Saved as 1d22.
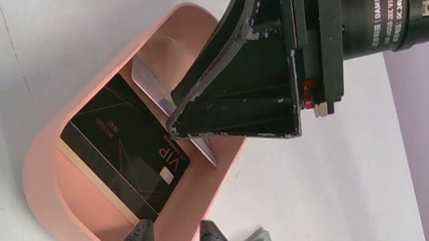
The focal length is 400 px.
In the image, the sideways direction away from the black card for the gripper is right.
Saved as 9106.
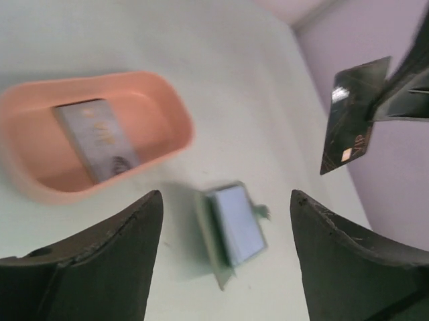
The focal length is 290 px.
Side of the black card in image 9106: right.
